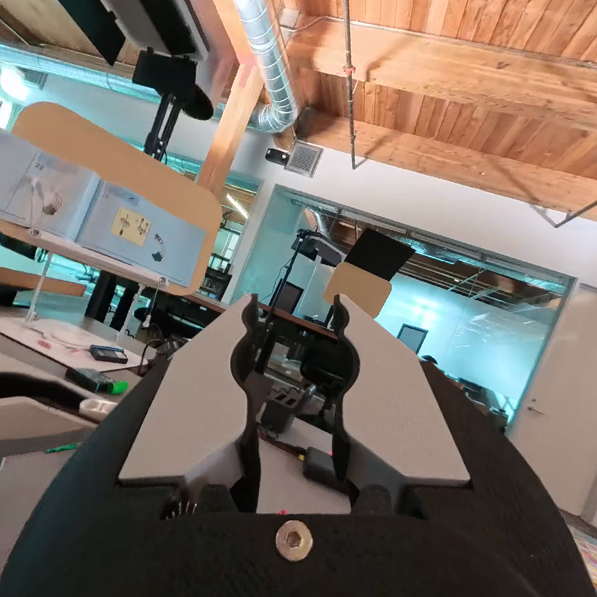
Guess how far pixel (539, 43) is from the lens. I need it in cm.

251

How far from the camera would you say pixel (92, 489) is (cm)?

6

Between pixel (572, 353) and pixel (117, 384), which is further from where the shot was taken?

pixel (572, 353)

For pixel (435, 332) and pixel (246, 103), which is farther from the camera?

pixel (435, 332)

Say how far pixel (117, 384) is from pixel (240, 282). I need it in cm.

391

Give the depth of pixel (240, 282) relative to the camera. I need it in cm.

429

